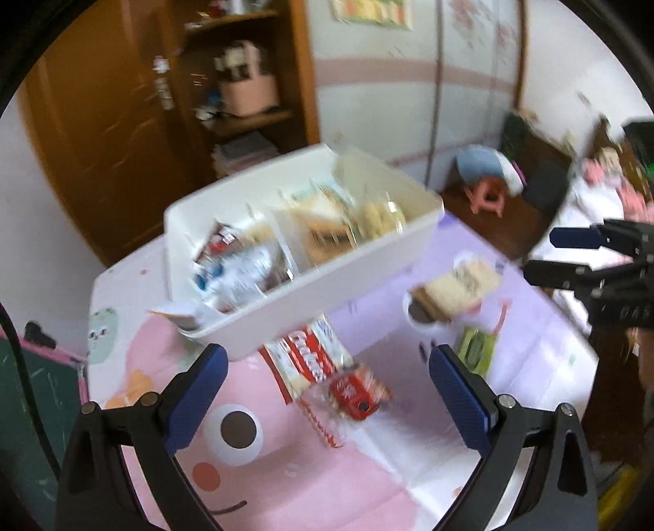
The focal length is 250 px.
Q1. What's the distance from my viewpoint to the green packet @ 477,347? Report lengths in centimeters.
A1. 22.5

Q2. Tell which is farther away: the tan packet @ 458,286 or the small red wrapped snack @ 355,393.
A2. tan packet

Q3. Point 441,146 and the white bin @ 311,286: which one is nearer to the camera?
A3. white bin @ 311,286

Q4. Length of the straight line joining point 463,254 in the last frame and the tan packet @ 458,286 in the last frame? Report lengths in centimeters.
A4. 7.7

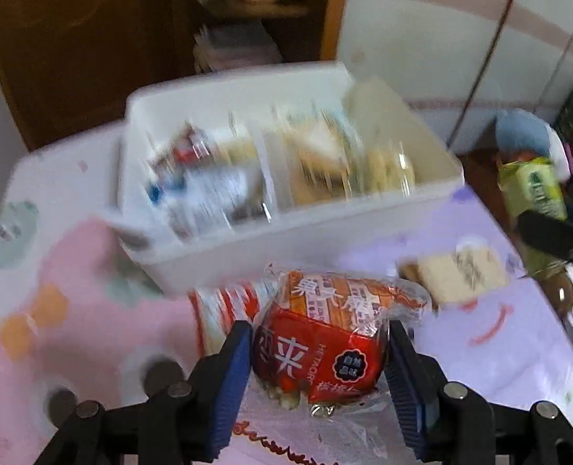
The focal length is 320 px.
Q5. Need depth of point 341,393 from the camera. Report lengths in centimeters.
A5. 8.8

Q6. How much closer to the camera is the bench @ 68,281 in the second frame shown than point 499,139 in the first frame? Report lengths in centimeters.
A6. 131.1

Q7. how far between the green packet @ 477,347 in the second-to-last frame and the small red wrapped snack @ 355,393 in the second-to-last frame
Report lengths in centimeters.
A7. 13.9

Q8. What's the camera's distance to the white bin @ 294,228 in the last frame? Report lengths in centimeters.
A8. 25.0

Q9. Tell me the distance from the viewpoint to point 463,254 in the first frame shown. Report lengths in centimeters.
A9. 32.8

